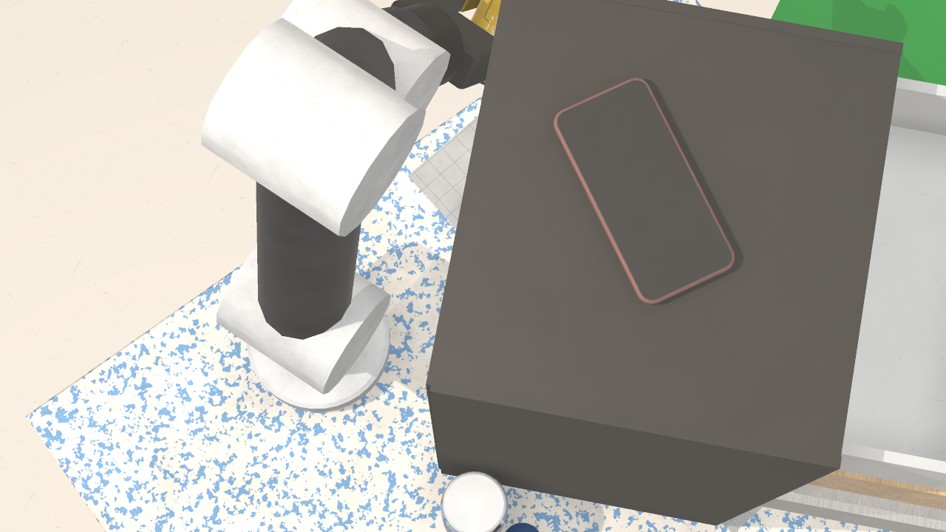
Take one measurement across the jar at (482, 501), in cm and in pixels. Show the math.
True size ≈ 6.1 cm
Edges: (440, 501), (507, 501)
Apparent size = 507 - 440 = 67 px
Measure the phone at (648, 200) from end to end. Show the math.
True size ≈ 14.9 cm
Edges: (595, 94), (692, 287)
Apparent size = sqrt((692 - 595)^2 + (287 - 94)^2) = 216 px
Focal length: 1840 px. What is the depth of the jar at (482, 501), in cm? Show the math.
Distance = focal length * true size / apparent size = 1840 * 6.1 / 67 = 167.5 cm
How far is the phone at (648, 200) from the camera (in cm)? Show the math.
Distance = focal length * true size / apparent size = 1840 * 14.9 / 216 = 126.9 cm
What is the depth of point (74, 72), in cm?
282.4
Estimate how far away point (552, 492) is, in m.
1.816
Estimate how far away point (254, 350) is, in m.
1.833
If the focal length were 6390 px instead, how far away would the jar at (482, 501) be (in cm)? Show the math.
Distance = focal length * true size / apparent size = 6390 * 6.1 / 67 = 581.8 cm
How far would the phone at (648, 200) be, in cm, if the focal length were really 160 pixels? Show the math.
Distance = focal length * true size / apparent size = 160 * 14.9 / 216 = 11.0 cm
